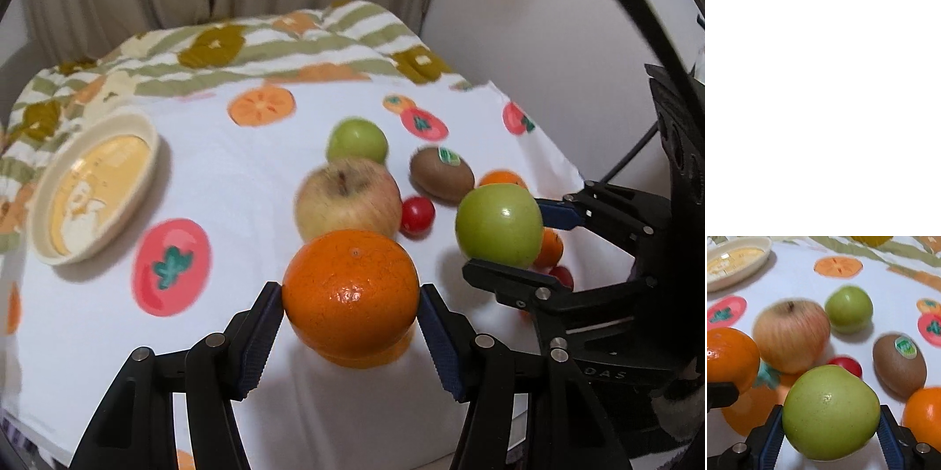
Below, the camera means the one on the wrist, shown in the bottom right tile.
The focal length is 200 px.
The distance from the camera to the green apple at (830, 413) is 9.0 centimeters.
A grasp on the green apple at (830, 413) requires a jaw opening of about 5.0 centimeters.
